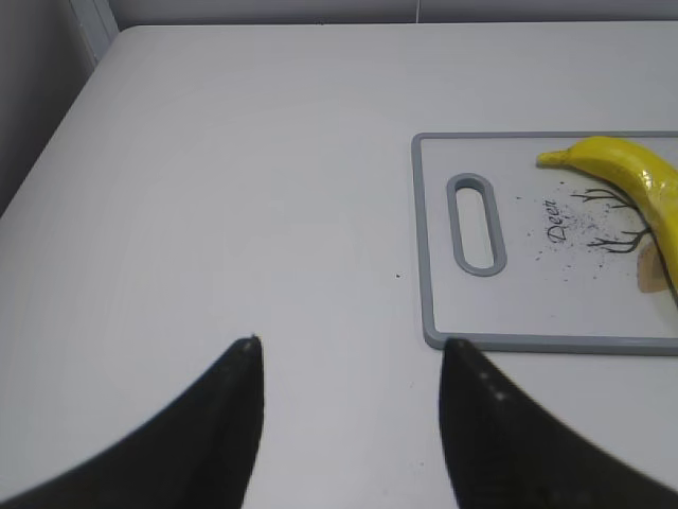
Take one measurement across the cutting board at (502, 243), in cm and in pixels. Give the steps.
Physical size ≈ 18.1 cm
Edge pixels: (417, 243), (652, 243)
Apparent size = 652 - 417 = 235 px
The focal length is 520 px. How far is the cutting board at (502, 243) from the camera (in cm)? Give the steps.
Depth = focal length · physical size / apparent size = 520 · 18.1 / 235 = 40.1 cm
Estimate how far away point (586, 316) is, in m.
0.374
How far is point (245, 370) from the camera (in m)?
0.100
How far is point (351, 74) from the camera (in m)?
0.583
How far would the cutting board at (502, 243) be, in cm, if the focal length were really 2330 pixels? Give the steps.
Depth = focal length · physical size / apparent size = 2330 · 18.1 / 235 = 179.5 cm
